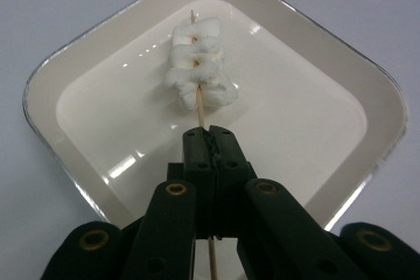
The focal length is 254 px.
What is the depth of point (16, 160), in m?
0.135
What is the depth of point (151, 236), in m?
0.055
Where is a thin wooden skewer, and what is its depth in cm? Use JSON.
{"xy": [201, 110], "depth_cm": 13.2}
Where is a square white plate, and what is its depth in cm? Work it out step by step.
Pixel: (40, 116)
Edges: (26, 114), (406, 114)
Span in the image = 406 - 26 = 380 px
Actual span: about 18.4 cm
Depth = focal length * actual span / span in the image = 254 * 18.4 / 380 = 12.3 cm
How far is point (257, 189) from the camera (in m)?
0.073
